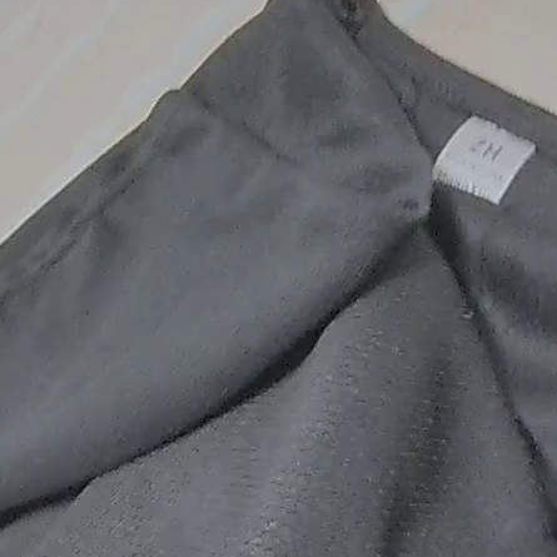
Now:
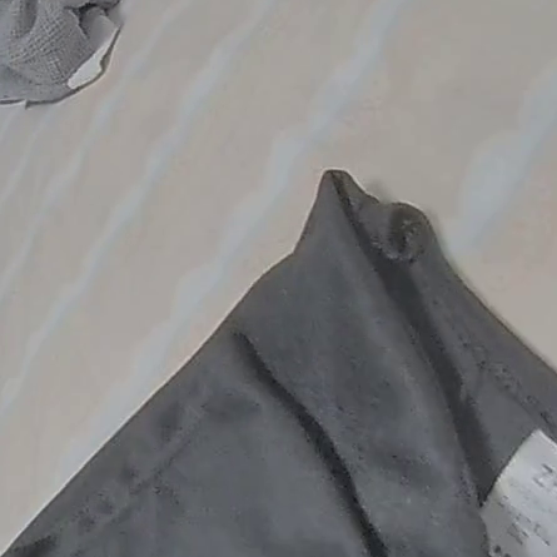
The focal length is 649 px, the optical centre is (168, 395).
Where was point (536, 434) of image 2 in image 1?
[470, 120]
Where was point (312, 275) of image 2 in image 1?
[272, 24]
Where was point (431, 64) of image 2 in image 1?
out of view
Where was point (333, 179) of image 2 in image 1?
out of view
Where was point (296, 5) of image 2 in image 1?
out of view
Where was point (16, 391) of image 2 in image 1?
out of view
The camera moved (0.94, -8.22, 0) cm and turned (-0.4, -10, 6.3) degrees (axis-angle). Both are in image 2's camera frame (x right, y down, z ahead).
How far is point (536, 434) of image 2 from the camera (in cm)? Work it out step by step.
Same point in image 1: (470, 120)
Lens distortion: too large to triangulate
Estimated depth ≈ 12.5 cm
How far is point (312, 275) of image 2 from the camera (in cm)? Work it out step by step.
Same point in image 1: (272, 24)
Lens distortion: too large to triangulate
Estimated depth ≈ 16.7 cm
